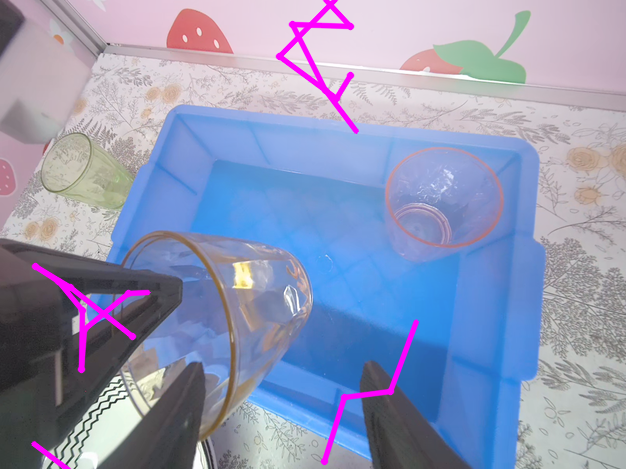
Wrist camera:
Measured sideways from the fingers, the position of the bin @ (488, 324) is 15.8 cm right.
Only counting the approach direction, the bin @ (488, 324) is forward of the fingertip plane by 8.4 cm.
